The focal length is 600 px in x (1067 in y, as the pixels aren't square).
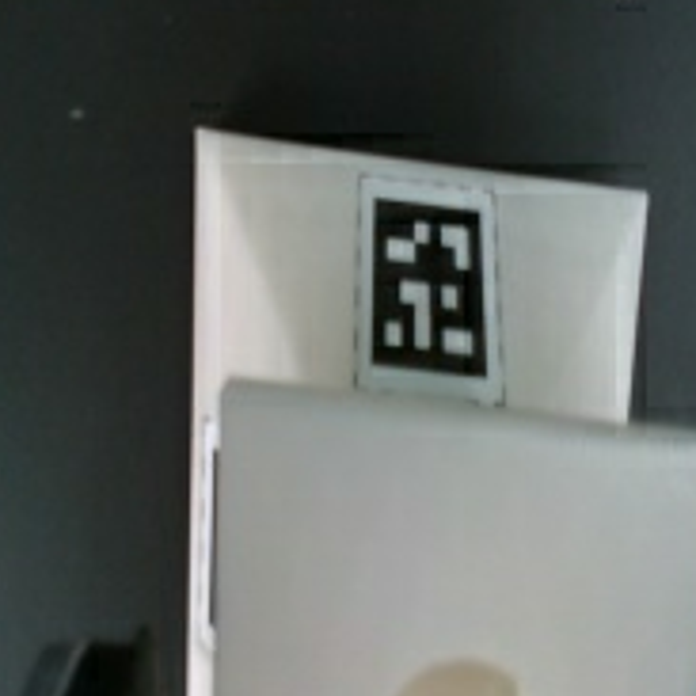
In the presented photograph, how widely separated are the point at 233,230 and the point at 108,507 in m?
0.05

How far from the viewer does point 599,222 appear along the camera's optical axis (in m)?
0.12

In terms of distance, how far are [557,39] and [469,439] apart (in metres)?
0.08

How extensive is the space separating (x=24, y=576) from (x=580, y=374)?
117 mm

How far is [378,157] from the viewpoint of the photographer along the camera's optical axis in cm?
11.1

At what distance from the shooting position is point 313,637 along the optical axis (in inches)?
2.58

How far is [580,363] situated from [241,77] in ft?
0.24

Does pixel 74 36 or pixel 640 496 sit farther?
pixel 74 36

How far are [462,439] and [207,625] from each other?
6.9cm

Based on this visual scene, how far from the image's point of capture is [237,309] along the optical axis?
0.364 feet

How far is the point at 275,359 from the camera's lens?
110mm

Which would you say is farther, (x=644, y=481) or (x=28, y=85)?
(x=28, y=85)

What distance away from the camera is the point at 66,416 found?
128mm

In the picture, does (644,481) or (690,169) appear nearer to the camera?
(644,481)

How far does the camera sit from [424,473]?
64mm

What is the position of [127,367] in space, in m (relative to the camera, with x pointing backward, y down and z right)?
(-0.127, 0.002, -0.045)

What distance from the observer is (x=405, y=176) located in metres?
0.11

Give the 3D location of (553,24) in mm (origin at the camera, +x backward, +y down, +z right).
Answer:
(-122, -37, 42)

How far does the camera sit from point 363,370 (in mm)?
105

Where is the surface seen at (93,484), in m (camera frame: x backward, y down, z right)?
(-0.129, 0.016, -0.053)
